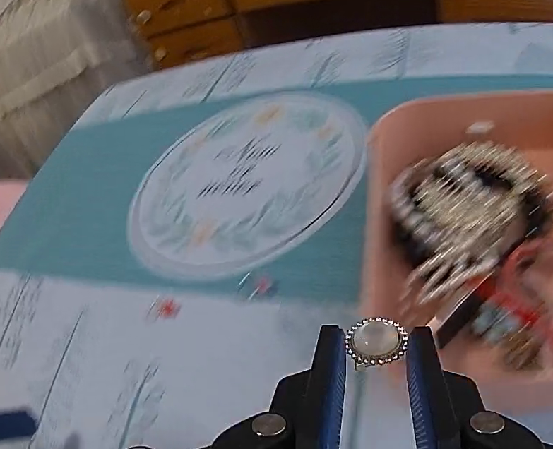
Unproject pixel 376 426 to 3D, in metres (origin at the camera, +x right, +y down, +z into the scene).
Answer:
(0.042, 0.093, 0.179)

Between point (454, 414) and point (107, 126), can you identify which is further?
point (107, 126)

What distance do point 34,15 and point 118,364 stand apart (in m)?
1.394

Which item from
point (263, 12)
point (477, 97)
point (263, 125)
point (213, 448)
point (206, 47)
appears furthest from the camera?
point (206, 47)

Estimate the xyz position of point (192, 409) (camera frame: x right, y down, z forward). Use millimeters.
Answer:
(-50, 99, 219)

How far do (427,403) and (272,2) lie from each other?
1.043 metres

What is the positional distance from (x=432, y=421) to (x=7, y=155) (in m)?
2.144

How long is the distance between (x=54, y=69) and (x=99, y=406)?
4.403 ft

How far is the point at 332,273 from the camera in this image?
24.6cm

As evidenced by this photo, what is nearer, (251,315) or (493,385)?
(493,385)

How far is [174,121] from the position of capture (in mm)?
450

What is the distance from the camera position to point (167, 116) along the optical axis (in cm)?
46.6

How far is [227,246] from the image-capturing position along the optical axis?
29.2 centimetres

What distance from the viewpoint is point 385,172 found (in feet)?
0.751

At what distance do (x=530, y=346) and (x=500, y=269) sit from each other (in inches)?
1.53

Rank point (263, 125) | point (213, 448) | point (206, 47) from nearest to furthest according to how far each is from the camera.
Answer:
point (213, 448) → point (263, 125) → point (206, 47)

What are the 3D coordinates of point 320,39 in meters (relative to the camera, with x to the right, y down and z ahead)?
(0.044, -0.216, 0.474)

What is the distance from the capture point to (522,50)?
0.343 metres

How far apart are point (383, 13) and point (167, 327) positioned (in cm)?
86.9

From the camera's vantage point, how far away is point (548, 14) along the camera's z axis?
69.2 cm

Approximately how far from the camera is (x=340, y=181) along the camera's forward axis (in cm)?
29.6

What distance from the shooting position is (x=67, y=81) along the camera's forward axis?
1264 millimetres
